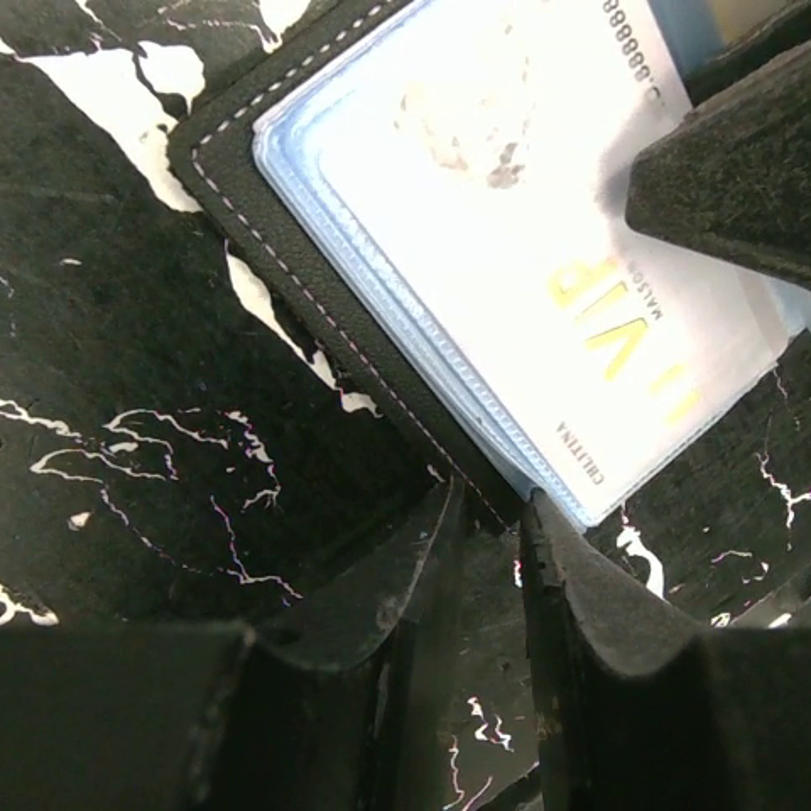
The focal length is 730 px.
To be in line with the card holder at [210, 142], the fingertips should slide 1.5 inches to the left.
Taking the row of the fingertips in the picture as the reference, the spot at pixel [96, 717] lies below it.
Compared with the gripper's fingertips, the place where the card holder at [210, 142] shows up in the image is higher.
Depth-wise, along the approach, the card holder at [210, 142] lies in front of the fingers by 0.4 inches.
